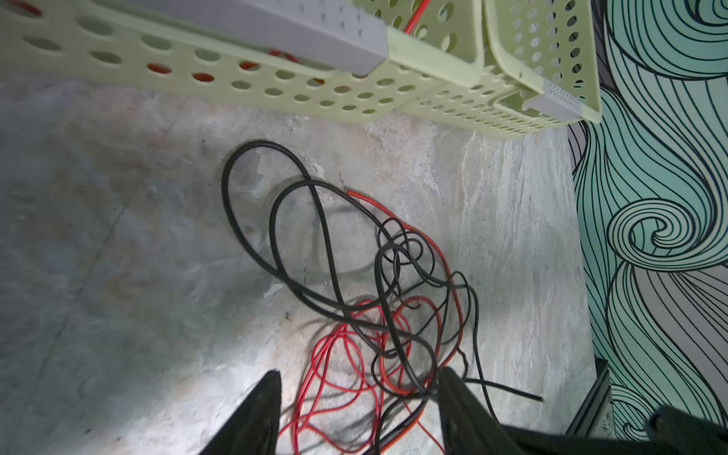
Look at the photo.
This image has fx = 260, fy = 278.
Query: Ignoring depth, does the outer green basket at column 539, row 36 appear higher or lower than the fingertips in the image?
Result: higher
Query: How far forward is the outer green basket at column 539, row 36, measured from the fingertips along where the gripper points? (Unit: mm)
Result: 273 mm
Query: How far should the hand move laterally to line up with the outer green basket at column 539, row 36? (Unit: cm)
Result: right by 20.0 cm
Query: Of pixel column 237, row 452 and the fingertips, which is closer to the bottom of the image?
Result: pixel column 237, row 452
